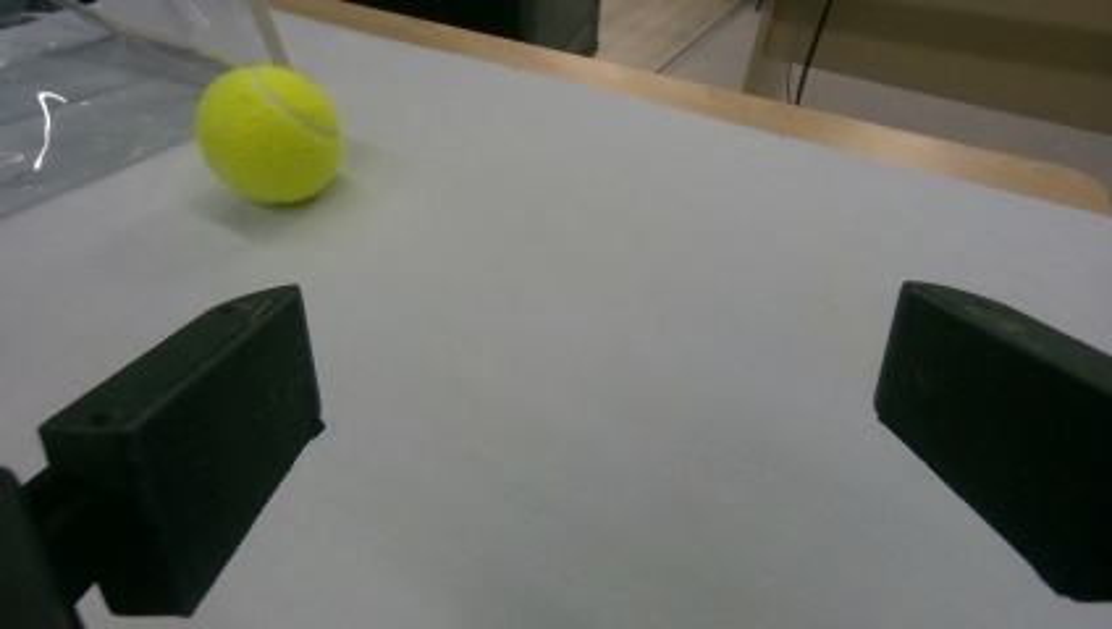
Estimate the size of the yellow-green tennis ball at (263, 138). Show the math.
Real size ≈ 6.3 cm
Endpoints: (222, 180), (315, 88)
Size in pixels = √((315 − 222)² + (180 − 88)²) = 131 px
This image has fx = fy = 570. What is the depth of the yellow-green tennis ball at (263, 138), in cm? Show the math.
Distance from the camera = focal length × real size ÷ size in pixels = 570 × 6.3 ÷ 131 = 27.4 cm
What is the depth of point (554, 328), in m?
0.24
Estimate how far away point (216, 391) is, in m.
0.07
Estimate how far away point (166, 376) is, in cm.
6.2
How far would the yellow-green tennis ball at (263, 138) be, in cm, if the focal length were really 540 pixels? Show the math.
Distance from the camera = focal length × real size ÷ size in pixels = 540 × 6.3 ÷ 131 = 26.0 cm
